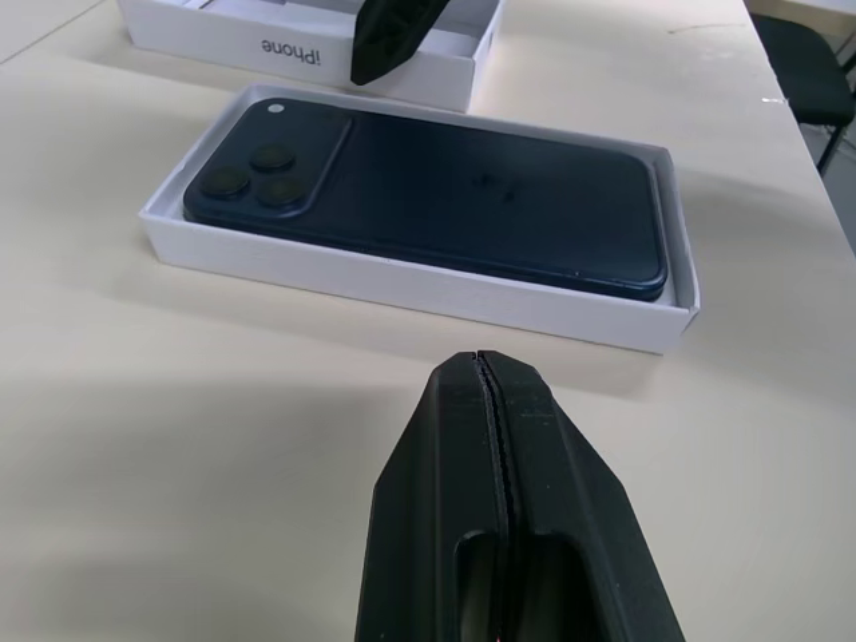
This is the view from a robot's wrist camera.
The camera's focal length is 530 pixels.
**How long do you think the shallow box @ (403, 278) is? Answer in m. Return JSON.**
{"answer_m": 0.171}

